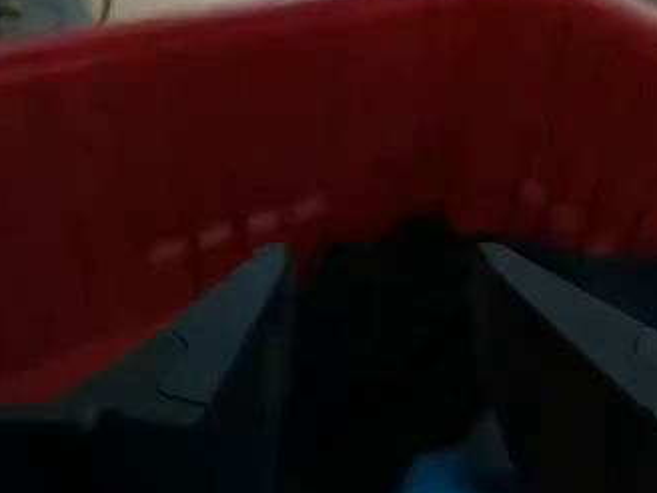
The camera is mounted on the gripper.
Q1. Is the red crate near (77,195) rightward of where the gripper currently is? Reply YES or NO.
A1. NO

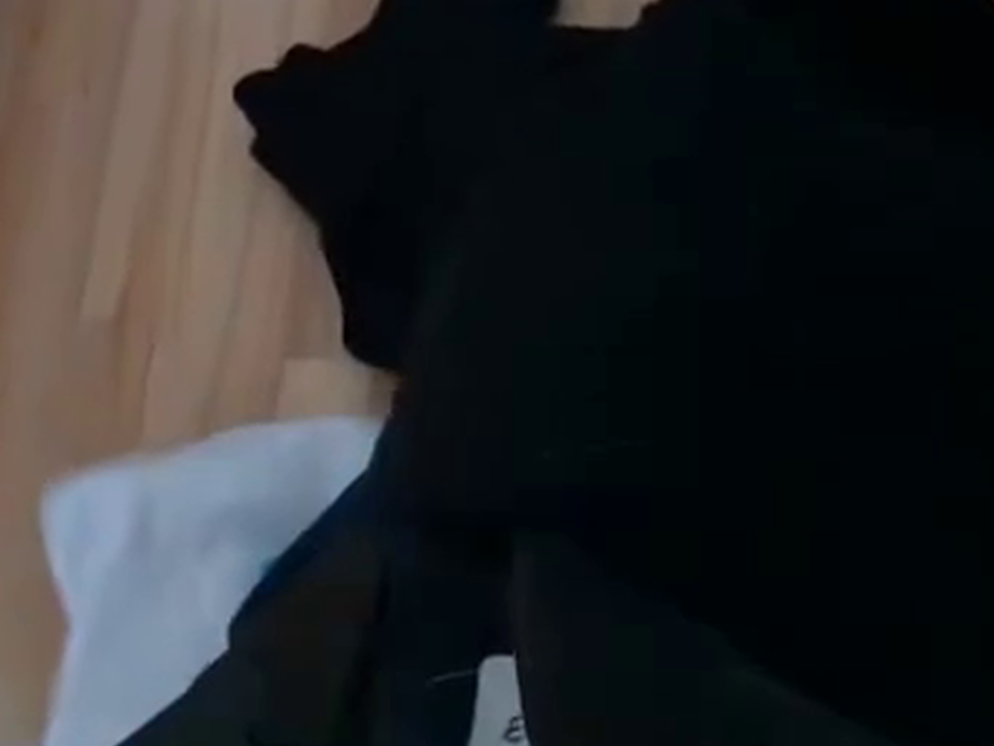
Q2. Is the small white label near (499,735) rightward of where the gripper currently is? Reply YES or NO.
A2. YES

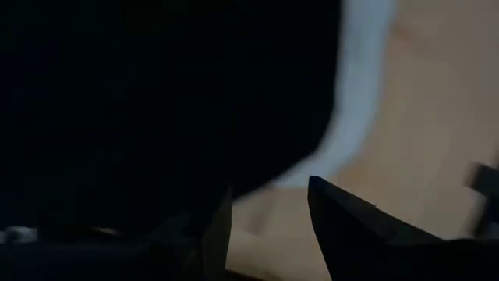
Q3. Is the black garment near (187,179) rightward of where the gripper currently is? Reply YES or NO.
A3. NO

